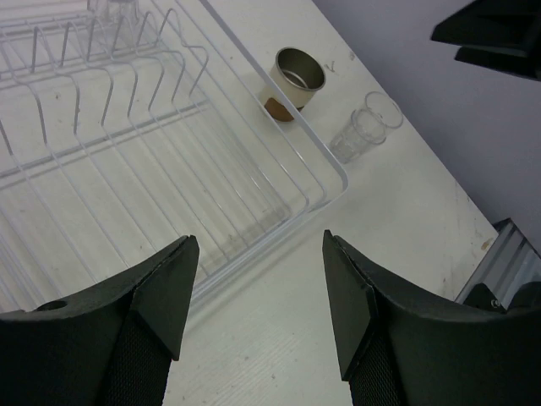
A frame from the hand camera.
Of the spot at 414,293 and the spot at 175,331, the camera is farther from the spot at 175,331.
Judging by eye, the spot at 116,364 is 3.1 inches from the camera.
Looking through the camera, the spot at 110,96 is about 15.9 inches away.
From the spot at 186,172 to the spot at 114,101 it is 4.9 inches.
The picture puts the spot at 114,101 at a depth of 15.9 inches.
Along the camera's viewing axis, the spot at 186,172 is 16.0 inches out.
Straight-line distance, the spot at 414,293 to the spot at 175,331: 3.3 inches.
